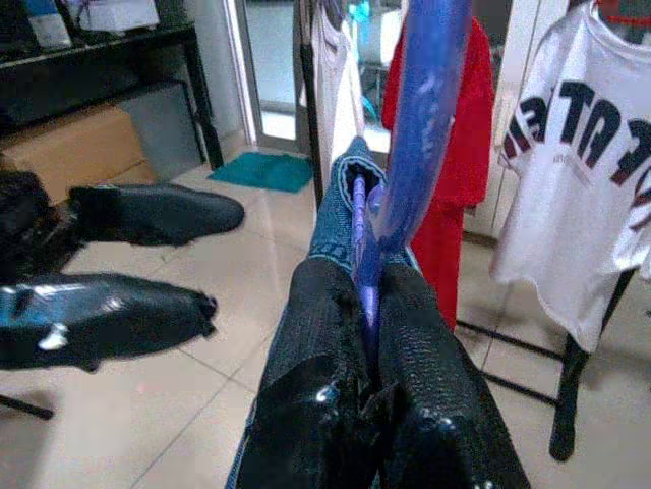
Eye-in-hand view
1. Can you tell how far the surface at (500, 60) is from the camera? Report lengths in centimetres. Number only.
105.2
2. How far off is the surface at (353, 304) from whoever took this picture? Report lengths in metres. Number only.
0.070
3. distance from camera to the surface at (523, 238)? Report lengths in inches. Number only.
31.6
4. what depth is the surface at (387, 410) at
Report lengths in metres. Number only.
0.059
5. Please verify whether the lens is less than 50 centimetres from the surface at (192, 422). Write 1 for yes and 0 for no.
0
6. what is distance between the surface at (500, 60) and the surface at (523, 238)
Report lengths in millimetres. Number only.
521
